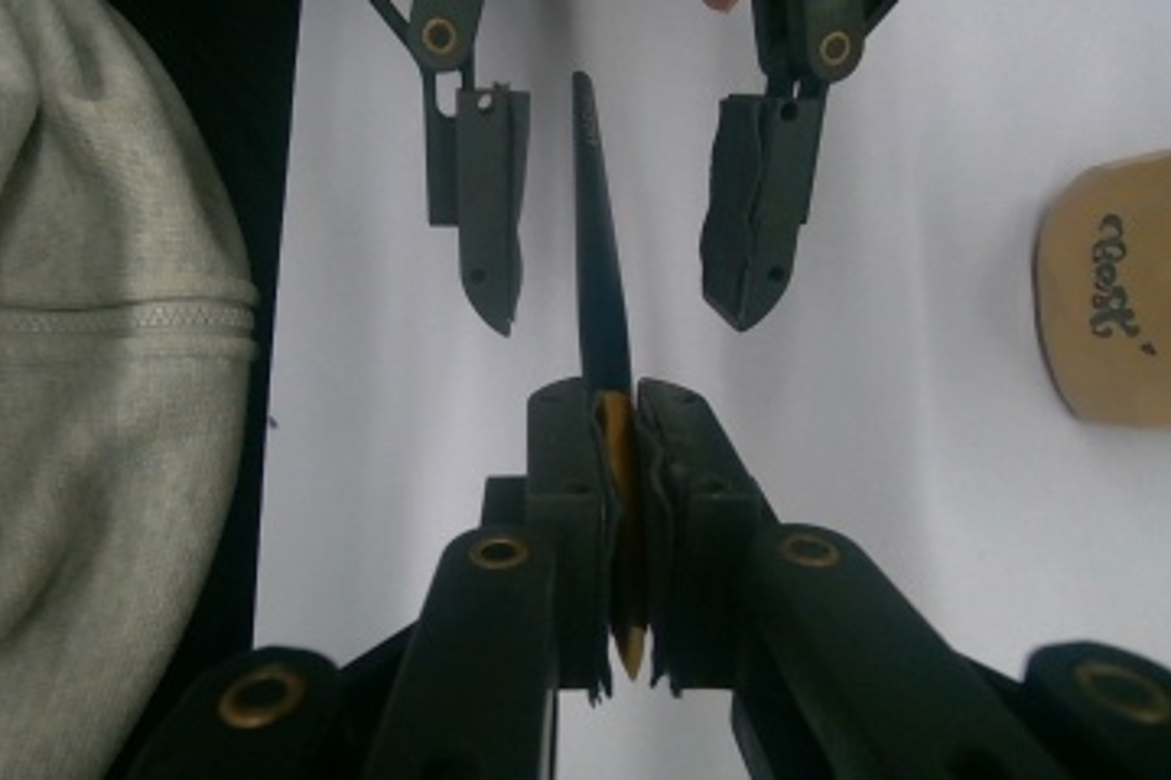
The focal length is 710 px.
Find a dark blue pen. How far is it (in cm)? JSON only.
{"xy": [600, 277], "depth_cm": 13.3}
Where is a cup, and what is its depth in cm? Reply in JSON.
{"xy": [1149, 284], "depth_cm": 17.3}
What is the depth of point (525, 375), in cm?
20.9
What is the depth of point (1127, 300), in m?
0.18
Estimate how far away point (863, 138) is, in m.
0.22
